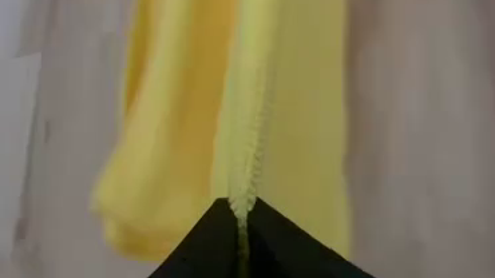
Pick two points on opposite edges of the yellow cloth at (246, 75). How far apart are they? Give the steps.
Physical size ≈ 10.7 cm
Endpoints: (126, 78), (343, 74)
Size in pixels = sqrt((343 - 126)^2 + (78 - 74)^2) = 217 px
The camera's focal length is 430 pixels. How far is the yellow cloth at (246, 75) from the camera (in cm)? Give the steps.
Distance from the camera = focal length * physical size / size in pixels = 430 * 10.7 / 217 = 21.2 cm
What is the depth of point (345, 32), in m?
0.193
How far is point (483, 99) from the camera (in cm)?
16.5
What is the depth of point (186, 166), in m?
0.196
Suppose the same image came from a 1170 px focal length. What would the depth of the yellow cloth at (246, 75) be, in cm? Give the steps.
Distance from the camera = focal length * physical size / size in pixels = 1170 * 10.7 / 217 = 57.7 cm
